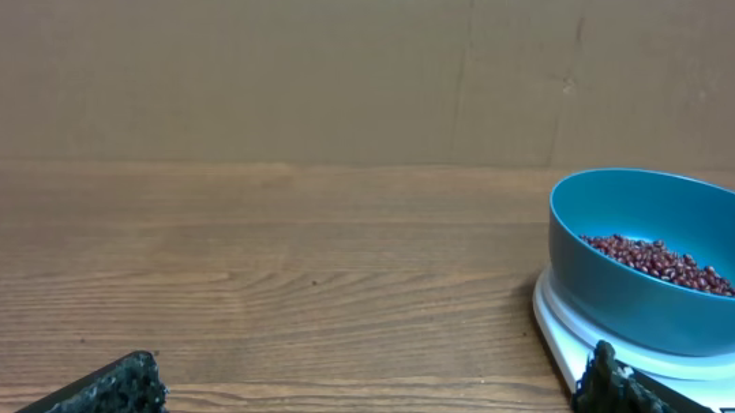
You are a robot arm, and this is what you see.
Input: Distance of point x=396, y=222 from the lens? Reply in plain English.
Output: Depth: 48.3 cm.
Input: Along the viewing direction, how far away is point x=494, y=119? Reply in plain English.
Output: About 60.4 cm from the camera.
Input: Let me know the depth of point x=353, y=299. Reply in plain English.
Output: I'd estimate 37.1 cm.
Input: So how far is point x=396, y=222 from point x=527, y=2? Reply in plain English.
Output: Approximately 31.8 cm.
